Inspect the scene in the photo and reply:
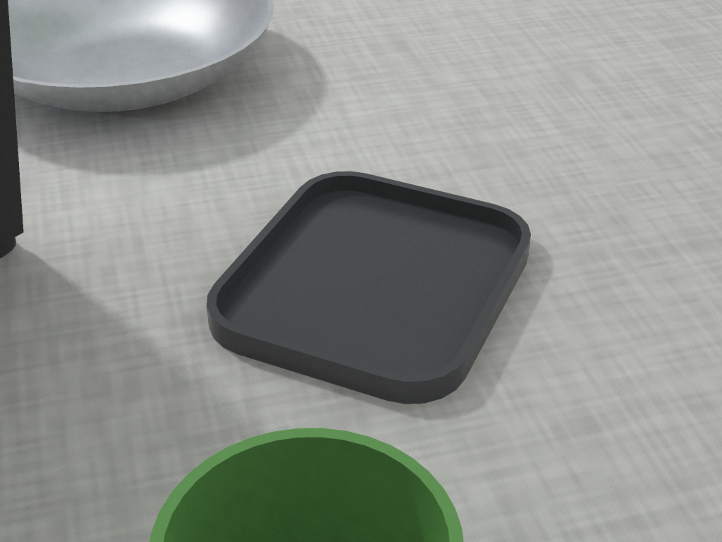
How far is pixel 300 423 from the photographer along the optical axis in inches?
15.65

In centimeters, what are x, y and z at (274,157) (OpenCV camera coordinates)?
(-4.3, -5.7, 54.3)

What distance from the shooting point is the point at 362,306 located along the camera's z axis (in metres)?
0.45

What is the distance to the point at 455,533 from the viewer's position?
9.22 inches

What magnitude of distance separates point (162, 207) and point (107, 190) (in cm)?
3.2

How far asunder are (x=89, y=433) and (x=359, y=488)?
163mm

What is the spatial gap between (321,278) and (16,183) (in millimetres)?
133

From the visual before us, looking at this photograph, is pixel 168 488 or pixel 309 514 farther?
pixel 168 488

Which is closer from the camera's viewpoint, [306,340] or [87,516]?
[87,516]

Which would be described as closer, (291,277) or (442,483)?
(442,483)

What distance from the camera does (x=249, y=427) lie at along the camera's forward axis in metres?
0.40

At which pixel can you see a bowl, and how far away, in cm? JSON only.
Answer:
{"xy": [128, 49], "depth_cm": 62.9}

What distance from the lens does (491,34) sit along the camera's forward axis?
0.65 metres

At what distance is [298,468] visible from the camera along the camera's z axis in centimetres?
26.1

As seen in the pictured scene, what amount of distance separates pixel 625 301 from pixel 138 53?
32.3 centimetres

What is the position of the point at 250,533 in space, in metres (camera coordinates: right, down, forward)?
(-0.027, 0.064, 0.266)

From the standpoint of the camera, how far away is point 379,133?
0.56 meters

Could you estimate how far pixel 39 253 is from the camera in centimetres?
47.9
